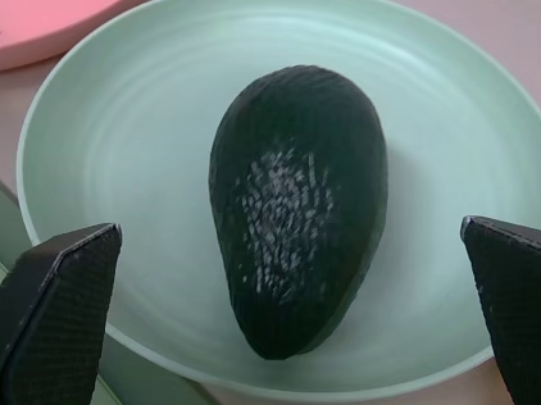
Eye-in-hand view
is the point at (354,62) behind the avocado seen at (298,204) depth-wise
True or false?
true
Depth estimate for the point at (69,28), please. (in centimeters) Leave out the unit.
21.1
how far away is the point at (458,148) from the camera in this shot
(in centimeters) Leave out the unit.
21.2
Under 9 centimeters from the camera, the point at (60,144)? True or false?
false
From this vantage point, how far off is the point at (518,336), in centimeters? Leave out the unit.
8.4
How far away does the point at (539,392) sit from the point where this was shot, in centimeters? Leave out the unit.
7.8
